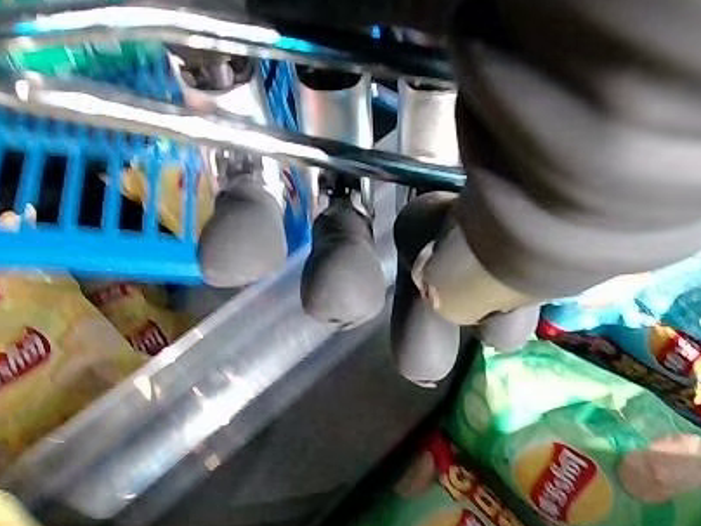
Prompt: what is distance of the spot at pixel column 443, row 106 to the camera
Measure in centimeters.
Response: 12.4

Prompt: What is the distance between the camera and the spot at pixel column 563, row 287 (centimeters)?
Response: 8.2

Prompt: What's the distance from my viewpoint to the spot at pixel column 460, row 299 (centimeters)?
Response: 10.3

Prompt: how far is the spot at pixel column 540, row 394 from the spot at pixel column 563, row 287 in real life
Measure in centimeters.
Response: 35.6

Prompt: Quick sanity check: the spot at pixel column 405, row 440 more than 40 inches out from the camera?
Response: no

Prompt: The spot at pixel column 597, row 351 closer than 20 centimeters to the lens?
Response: no

